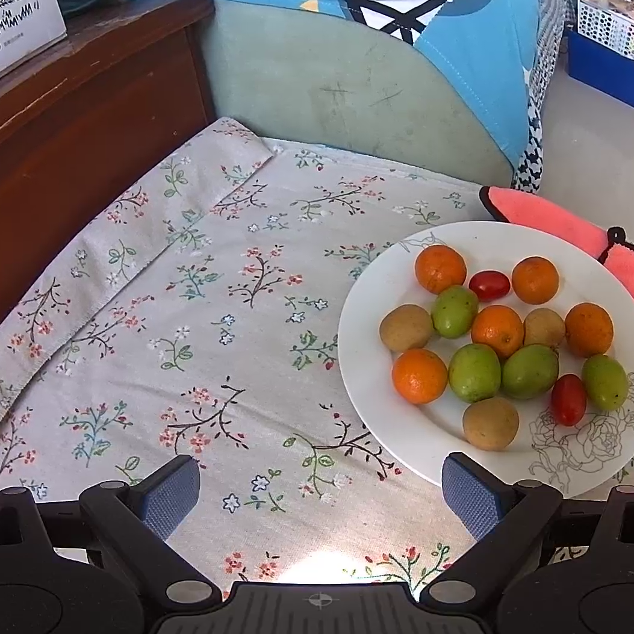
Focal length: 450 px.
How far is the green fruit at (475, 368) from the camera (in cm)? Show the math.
True span ≈ 3.1 cm
Edge pixels: (475, 344), (475, 401)
Apparent span = 401 - 344 = 57 px
Distance from the camera = focal length · true span / apparent span = 450 · 3.1 / 57 = 24.5 cm
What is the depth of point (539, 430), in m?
0.228
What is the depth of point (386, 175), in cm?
38.6
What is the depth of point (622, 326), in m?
0.249
